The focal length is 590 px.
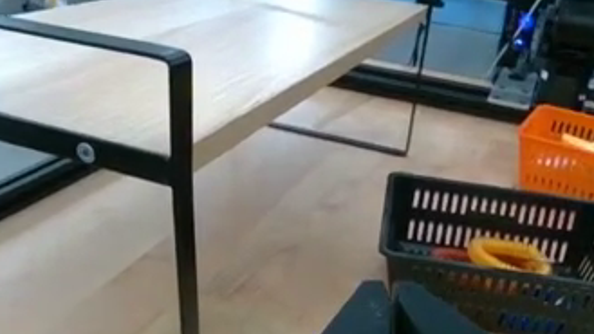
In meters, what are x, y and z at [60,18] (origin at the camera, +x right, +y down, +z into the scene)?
(-0.142, -0.089, 0.366)

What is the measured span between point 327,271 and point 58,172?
241 millimetres

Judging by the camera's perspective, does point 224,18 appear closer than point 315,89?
No

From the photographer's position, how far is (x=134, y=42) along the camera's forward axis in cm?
19.0

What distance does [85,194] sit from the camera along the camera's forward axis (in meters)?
0.479

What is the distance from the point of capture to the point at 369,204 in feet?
1.614

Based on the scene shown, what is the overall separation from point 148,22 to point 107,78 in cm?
12.3

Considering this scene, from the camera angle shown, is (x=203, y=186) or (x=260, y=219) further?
(x=203, y=186)

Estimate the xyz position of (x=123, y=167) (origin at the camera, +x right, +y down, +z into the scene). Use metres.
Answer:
(-0.059, 0.000, 0.203)

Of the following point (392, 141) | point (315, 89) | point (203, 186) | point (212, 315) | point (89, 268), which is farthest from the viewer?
point (392, 141)

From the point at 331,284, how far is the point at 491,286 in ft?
0.357

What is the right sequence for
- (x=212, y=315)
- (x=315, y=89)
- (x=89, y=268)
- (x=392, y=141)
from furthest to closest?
(x=392, y=141), (x=89, y=268), (x=212, y=315), (x=315, y=89)

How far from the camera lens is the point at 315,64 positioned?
31.9cm

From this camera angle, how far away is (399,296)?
0.095 m

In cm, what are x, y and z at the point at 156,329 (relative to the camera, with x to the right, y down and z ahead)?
(-8.0, 9.4, 33.6)

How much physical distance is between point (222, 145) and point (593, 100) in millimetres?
609

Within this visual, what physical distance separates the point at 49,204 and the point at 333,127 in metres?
0.310

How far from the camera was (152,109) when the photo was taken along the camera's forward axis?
0.768ft

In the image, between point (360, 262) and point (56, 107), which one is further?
point (360, 262)

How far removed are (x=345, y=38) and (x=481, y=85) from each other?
17.96 inches

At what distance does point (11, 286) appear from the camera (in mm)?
366

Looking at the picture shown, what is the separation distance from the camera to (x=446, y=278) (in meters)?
0.324

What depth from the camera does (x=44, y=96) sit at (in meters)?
0.240
